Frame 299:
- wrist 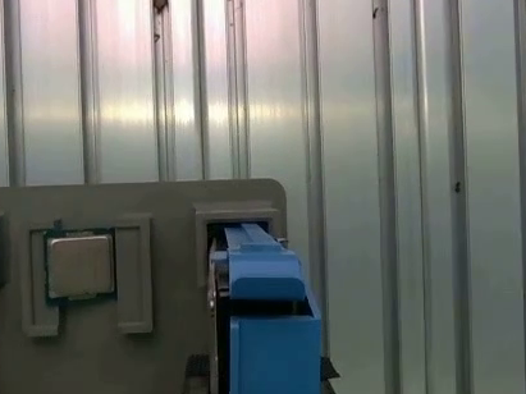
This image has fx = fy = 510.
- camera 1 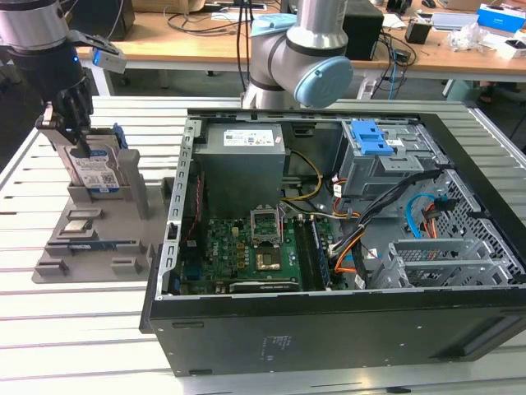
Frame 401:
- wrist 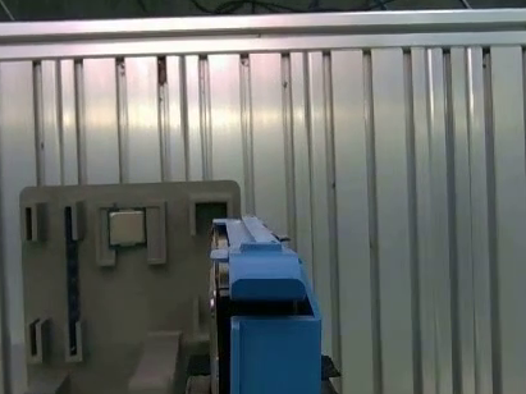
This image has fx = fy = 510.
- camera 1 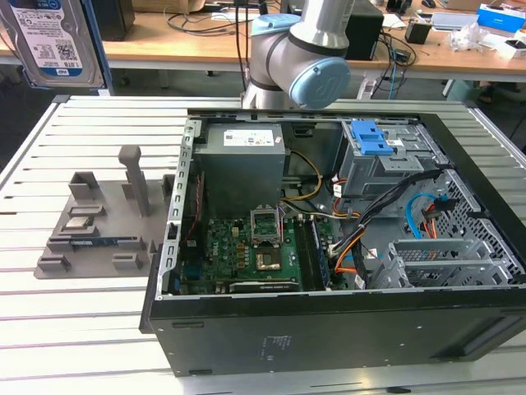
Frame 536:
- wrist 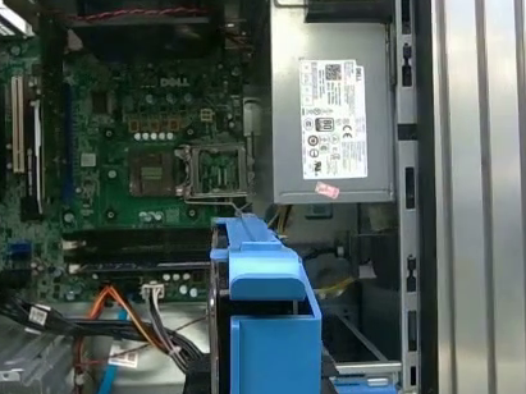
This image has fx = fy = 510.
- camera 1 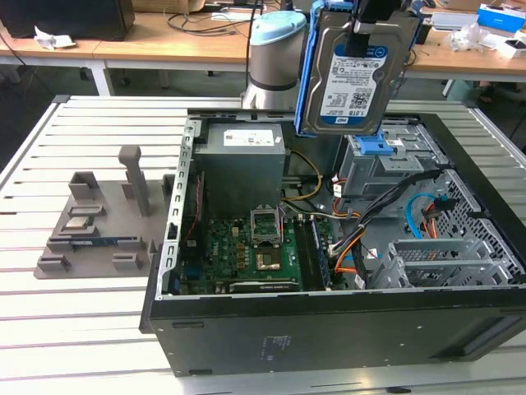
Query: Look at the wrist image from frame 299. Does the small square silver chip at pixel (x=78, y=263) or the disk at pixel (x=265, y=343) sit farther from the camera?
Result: My answer is the small square silver chip.
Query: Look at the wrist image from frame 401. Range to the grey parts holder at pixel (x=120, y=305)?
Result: I'd say 19 inches.
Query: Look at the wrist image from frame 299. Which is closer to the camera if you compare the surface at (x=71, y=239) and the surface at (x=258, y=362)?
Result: Pretty sure it's the surface at (x=258, y=362).
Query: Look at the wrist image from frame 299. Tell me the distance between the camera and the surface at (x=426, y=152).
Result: The surface at (x=426, y=152) sits about 11 inches away.
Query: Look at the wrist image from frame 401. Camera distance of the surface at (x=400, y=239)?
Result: I'd estimate 20 inches.
